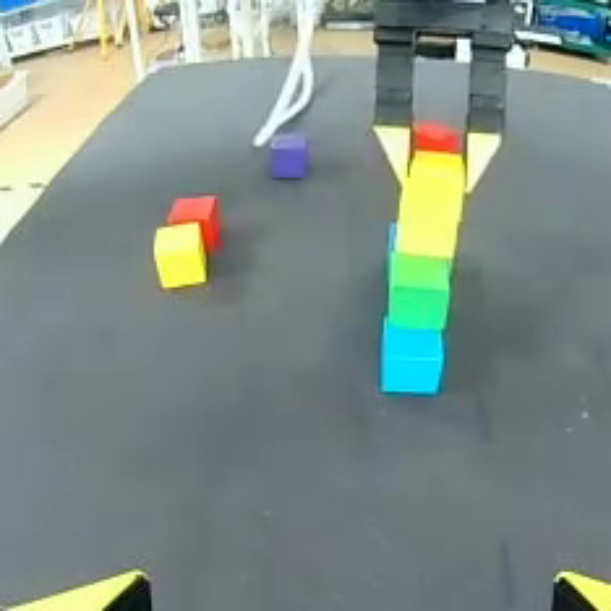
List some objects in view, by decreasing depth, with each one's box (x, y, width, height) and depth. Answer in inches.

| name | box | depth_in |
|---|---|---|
| purple cube | [269, 133, 42, 47] | 16.9 |
| yellow cube | [154, 222, 52, 68] | 13.2 |
| yellow cube | [407, 151, 60, 42] | 11.4 |
| blue cube | [381, 321, 63, 73] | 11.2 |
| green cube | [386, 253, 66, 79] | 10.6 |
| yellow cube | [400, 172, 65, 50] | 10.6 |
| yellow cube | [394, 209, 66, 52] | 10.3 |

